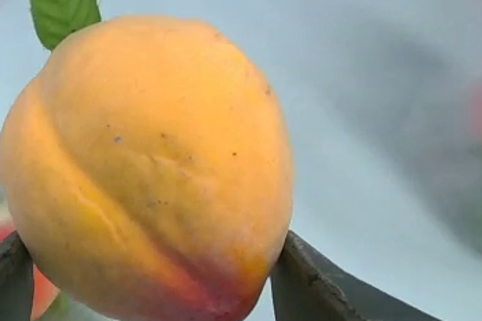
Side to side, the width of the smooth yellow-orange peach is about 69 mm.
